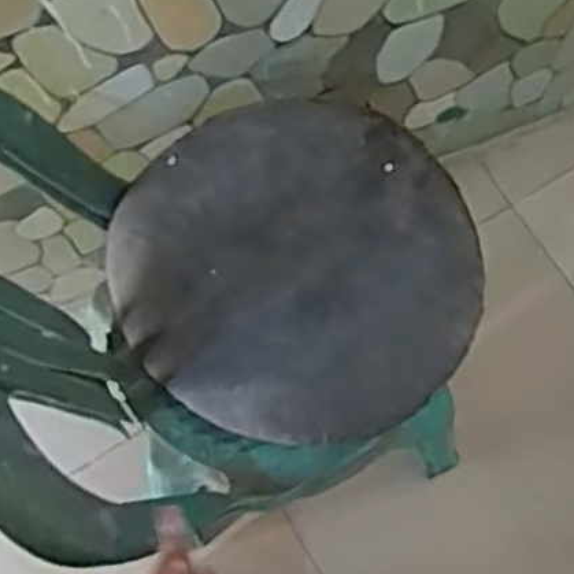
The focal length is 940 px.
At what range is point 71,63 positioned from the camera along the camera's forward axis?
3.341ft

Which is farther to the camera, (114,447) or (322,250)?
(114,447)

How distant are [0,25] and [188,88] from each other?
27.5 cm

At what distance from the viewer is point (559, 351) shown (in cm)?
153.7

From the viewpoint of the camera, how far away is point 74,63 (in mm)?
1019

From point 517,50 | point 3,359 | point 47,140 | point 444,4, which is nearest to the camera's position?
point 3,359

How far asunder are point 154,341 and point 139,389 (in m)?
0.083

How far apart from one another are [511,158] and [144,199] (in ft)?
2.784

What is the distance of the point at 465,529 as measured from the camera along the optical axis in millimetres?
1496

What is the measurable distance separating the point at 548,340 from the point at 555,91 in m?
0.444

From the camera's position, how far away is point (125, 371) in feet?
3.567

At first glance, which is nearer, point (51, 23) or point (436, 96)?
point (51, 23)

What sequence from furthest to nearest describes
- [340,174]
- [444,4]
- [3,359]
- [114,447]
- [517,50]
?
1. [114,447]
2. [517,50]
3. [444,4]
4. [340,174]
5. [3,359]

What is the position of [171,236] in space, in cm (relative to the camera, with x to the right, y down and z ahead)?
(-12.3, -5.6, 103.4)

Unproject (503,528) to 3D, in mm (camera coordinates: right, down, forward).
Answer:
(338, 374, 1484)

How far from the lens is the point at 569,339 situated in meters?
1.539

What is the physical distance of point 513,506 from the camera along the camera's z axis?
1.488m

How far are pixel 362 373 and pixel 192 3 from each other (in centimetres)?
43.4

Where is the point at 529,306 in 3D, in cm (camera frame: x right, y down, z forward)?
(40.9, 3.3, 157.1)

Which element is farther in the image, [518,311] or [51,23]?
[518,311]

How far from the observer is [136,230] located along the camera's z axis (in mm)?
1062

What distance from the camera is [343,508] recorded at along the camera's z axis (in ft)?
5.005

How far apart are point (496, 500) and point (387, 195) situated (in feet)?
2.252
